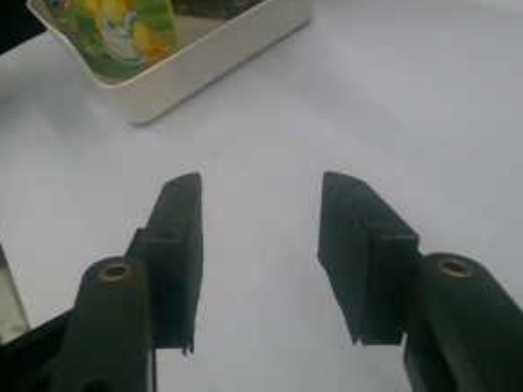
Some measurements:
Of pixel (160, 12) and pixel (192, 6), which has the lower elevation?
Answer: Pixel (192, 6)
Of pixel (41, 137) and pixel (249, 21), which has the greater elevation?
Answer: Pixel (249, 21)
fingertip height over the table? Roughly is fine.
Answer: 12 centimeters
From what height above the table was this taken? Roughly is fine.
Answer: 21 centimeters
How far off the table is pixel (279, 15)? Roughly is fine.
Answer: 3 centimeters
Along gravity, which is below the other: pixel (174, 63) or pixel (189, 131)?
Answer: Pixel (189, 131)
